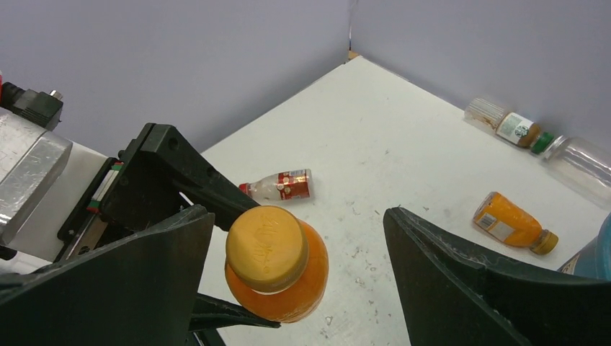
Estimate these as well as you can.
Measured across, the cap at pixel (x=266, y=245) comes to 0.040 m.
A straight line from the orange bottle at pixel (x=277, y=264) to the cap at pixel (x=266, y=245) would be 0.011 m long.
